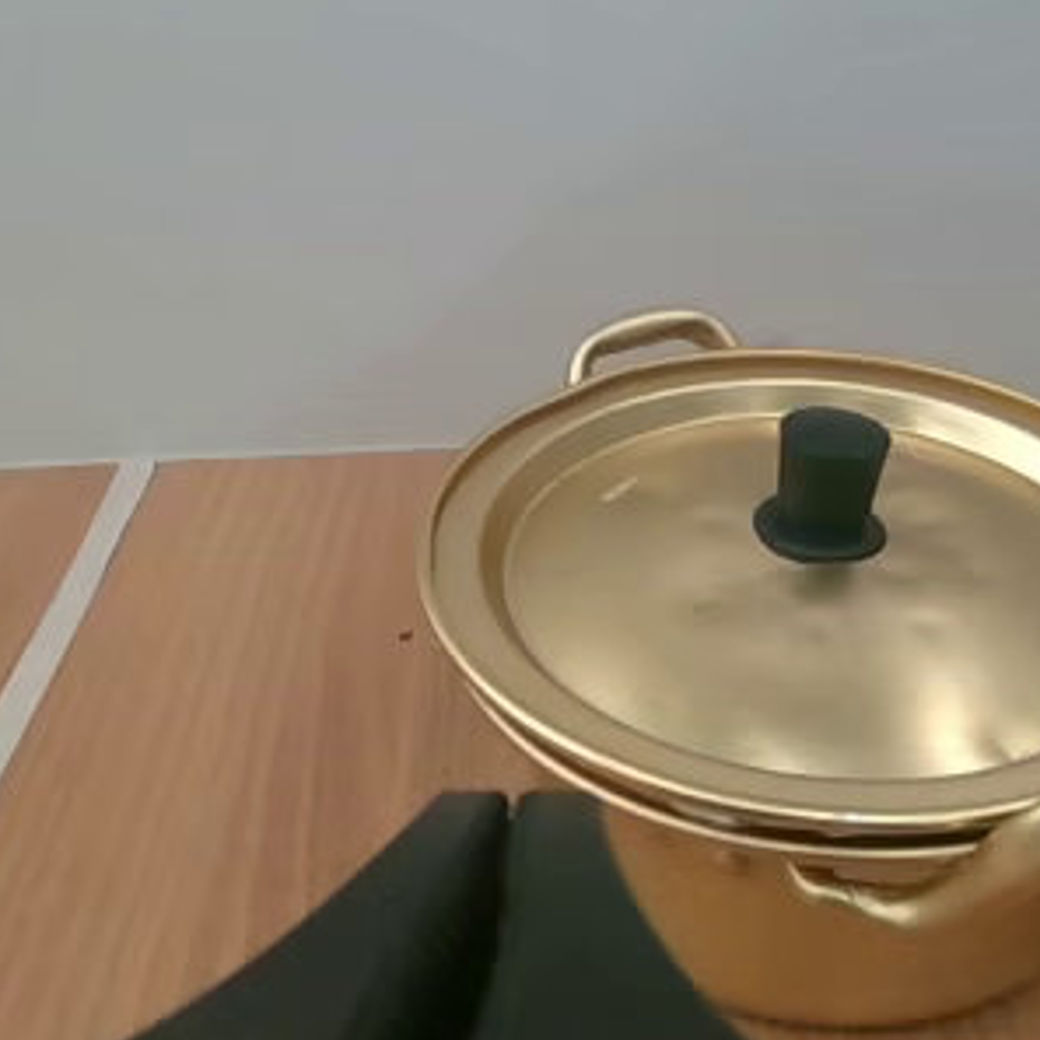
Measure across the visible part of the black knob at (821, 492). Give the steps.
Real size ≈ 3.3 cm
Endpoints: (817, 563), (827, 406)
Size in pixels = √((827 - 817)² + (563 - 406)²) = 157 px
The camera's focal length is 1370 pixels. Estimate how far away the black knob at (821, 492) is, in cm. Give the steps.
Depth = focal length · real size / size in pixels = 1370 · 3.3 / 157 = 28.8 cm
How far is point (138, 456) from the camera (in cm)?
49.0
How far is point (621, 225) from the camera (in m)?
0.457
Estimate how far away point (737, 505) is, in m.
0.301
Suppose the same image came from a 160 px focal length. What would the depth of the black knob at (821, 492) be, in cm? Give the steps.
Depth = focal length · real size / size in pixels = 160 · 3.3 / 157 = 3.4 cm
